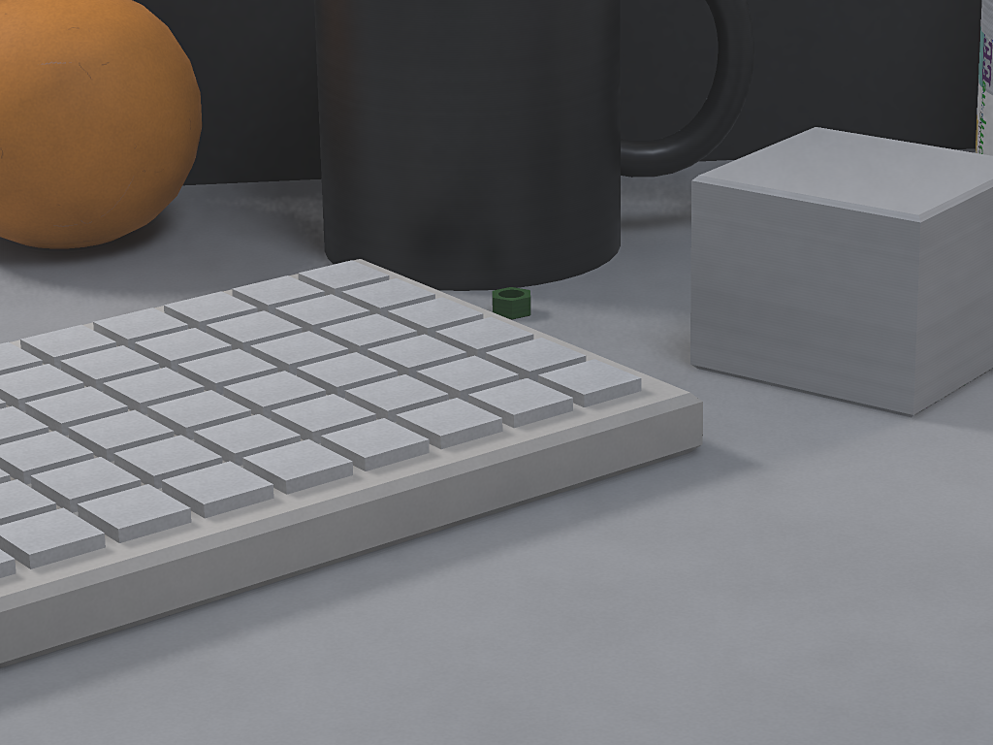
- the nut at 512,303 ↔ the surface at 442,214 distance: 3.4 cm
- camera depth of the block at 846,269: 61.2 cm
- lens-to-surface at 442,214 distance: 69.9 cm
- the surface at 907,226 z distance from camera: 59.9 cm
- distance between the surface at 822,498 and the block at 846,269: 6.5 cm
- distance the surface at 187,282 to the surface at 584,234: 10.5 cm
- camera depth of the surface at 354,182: 71.0 cm
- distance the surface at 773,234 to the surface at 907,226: 3.5 cm
